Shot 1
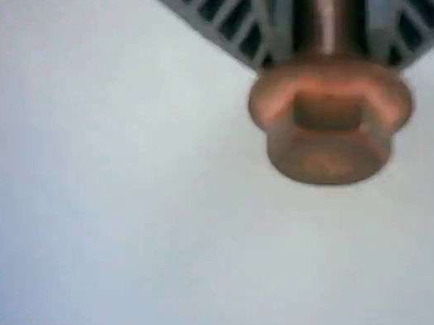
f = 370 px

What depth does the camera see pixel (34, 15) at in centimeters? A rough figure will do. Roughly 13 cm
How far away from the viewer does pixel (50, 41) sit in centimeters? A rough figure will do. Roughly 13 cm
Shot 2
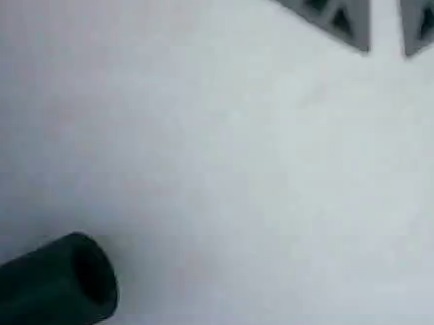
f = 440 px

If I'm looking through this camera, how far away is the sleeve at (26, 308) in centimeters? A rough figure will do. Roughly 15 cm
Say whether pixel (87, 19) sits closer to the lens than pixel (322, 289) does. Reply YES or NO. NO
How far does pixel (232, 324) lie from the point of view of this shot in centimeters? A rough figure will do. Roughly 17 cm
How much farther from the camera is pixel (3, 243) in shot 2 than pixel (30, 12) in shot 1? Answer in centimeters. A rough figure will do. 7 cm
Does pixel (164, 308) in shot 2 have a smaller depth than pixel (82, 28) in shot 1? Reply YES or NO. NO
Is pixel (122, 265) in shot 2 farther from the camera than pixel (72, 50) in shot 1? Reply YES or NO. YES
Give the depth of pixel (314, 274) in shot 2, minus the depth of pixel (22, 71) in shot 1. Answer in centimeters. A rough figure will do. 4 cm
